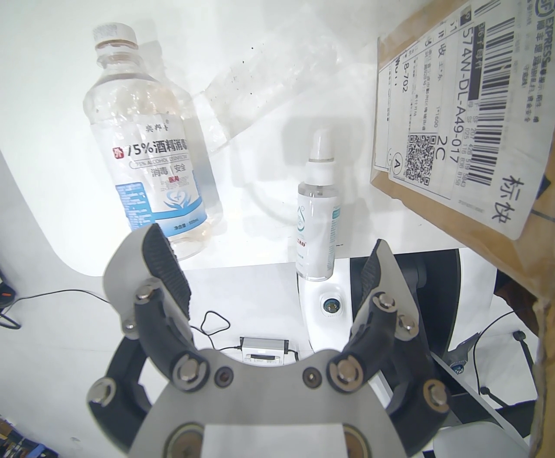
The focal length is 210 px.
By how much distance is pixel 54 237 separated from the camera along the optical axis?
25.1 centimetres

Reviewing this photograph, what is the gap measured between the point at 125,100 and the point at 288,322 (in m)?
1.171

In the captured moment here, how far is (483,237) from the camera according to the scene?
77 millimetres

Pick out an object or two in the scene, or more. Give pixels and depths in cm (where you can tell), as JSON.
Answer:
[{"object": "large clear labelled bottle", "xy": [148, 143]}, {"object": "small spray bottle", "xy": [319, 216], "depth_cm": 17.9}]

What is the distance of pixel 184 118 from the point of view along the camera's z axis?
0.608 feet

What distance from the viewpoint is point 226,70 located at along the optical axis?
6.57 inches

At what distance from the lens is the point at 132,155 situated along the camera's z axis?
0.143 meters

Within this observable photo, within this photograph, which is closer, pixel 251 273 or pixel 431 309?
pixel 431 309

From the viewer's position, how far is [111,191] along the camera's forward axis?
0.220 m

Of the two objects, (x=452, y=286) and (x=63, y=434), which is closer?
(x=452, y=286)

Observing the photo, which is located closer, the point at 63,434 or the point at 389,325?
the point at 389,325

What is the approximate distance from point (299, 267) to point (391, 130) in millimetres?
140

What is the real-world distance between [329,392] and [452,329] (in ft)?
2.743

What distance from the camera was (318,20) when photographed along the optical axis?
0.147m

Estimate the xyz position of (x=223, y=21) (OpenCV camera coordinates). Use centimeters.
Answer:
(-3.6, -16.4, 15.2)

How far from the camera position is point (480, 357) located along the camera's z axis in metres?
1.124

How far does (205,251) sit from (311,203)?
0.465 feet

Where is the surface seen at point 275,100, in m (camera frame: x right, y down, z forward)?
(0.006, -0.111, 0.175)
